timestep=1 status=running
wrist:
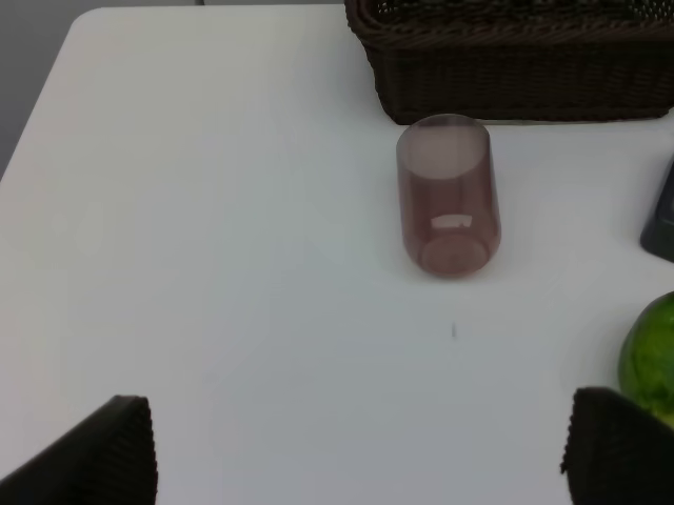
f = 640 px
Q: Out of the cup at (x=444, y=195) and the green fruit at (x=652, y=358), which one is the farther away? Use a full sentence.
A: Checking the cup at (x=444, y=195) against the green fruit at (x=652, y=358), the farther from the camera turns out to be the cup.
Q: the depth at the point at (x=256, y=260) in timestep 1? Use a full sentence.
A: Seen from the camera, the point at (x=256, y=260) in timestep 1 lies at a depth of 44 centimeters.
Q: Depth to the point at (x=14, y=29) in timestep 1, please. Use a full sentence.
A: Relative to the camera, the point at (x=14, y=29) in timestep 1 sits at a depth of 71 centimeters.
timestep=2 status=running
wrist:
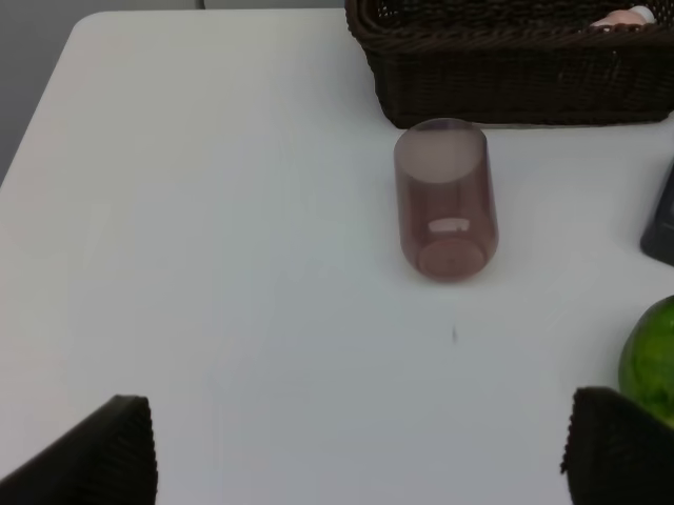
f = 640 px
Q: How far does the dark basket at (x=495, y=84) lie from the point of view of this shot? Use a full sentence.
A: From the lens, the dark basket at (x=495, y=84) is about 46 centimeters away.
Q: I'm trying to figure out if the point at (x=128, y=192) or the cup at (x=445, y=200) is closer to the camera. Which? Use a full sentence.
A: Between the cup at (x=445, y=200) and the point at (x=128, y=192), the nearer to the camera turns out to be the cup at (x=445, y=200).
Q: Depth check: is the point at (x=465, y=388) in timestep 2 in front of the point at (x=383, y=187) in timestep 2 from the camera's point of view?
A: Yes.
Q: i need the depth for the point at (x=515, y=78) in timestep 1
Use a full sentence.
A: The point at (x=515, y=78) in timestep 1 has a depth from the camera of 46 centimeters.
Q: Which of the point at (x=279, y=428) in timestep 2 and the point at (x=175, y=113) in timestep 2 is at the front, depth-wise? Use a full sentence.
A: In the comparison between the point at (x=279, y=428) in timestep 2 and the point at (x=175, y=113) in timestep 2, the closer to the camera is the point at (x=279, y=428) in timestep 2.
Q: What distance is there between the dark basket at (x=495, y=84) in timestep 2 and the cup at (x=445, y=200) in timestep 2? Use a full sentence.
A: The dark basket at (x=495, y=84) in timestep 2 and the cup at (x=445, y=200) in timestep 2 sit about 12 centimeters from each other.
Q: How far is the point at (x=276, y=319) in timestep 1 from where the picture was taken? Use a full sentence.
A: The camera sees the point at (x=276, y=319) in timestep 1 at a depth of 41 centimeters.
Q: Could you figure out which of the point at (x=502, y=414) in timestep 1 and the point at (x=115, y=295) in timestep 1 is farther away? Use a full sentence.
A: Depth comparison of the point at (x=502, y=414) in timestep 1 and the point at (x=115, y=295) in timestep 1: the farther is the point at (x=115, y=295) in timestep 1.
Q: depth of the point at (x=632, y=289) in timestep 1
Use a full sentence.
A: The point at (x=632, y=289) in timestep 1 lies at roughly 42 centimeters from the camera.
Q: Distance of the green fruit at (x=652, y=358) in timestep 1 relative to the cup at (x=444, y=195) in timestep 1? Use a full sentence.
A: The distance from the cup at (x=444, y=195) in timestep 1 to the green fruit at (x=652, y=358) in timestep 1 is 15 centimeters.
